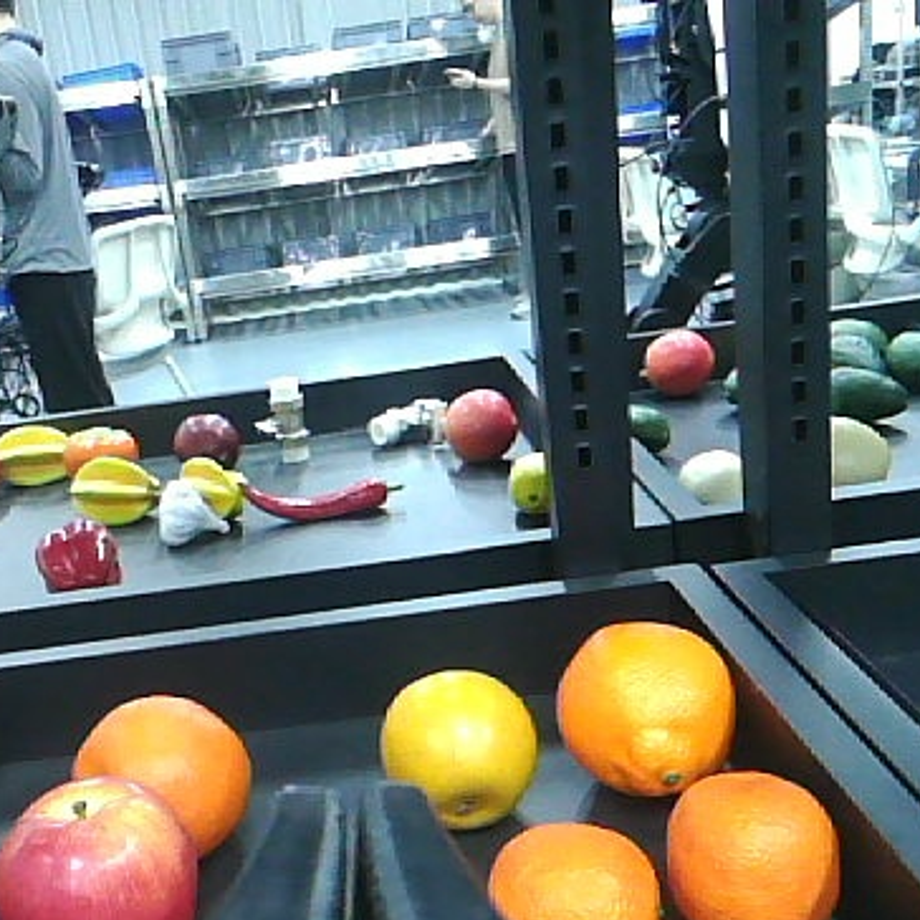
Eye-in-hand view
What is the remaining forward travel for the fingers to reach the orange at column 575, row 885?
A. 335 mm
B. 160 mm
A. 335 mm
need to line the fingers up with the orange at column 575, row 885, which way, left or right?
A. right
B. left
A. right
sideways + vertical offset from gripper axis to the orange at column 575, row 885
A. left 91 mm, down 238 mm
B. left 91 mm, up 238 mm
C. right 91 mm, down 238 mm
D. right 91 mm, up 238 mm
C. right 91 mm, down 238 mm
